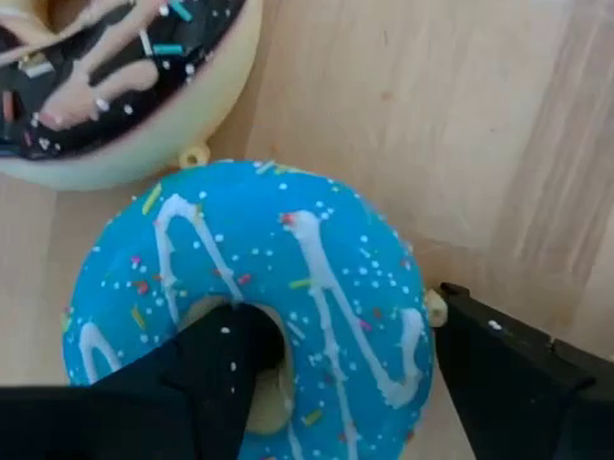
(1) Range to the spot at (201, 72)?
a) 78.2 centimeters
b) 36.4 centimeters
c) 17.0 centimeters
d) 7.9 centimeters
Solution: d)
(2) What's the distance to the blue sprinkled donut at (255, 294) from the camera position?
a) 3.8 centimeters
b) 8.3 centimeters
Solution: b)
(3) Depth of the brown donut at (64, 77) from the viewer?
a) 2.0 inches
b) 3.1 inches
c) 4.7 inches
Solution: b)
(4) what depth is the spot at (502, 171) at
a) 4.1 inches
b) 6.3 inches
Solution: a)
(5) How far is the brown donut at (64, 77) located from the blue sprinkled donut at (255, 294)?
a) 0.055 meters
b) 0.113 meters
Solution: a)
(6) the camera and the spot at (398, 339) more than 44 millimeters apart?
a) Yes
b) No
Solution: a)
